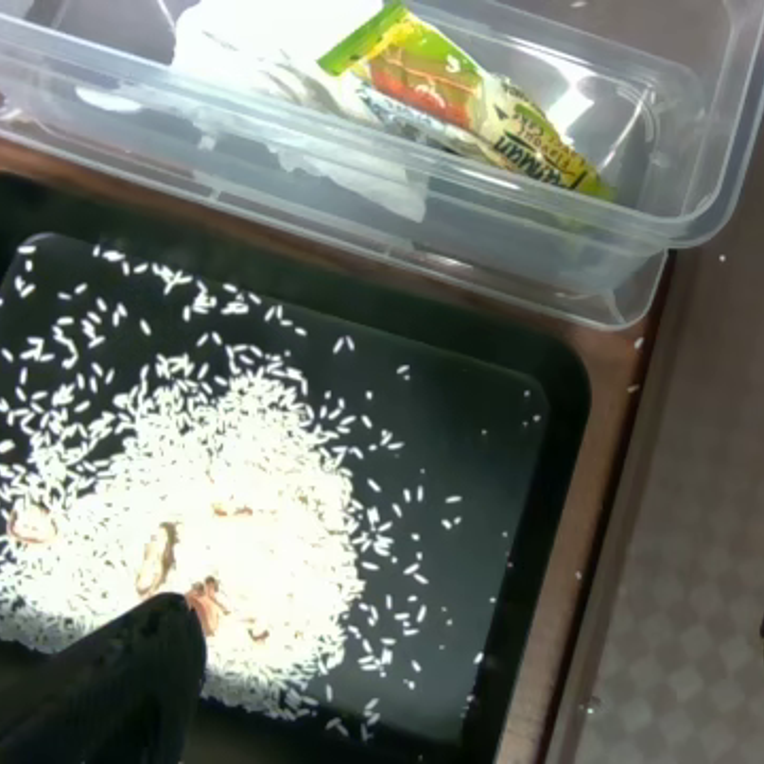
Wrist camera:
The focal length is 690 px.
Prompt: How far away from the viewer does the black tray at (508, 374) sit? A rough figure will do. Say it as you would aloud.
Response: Three hundred ten millimetres

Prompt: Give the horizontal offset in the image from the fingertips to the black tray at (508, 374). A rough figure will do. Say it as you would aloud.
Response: Right thirteen millimetres

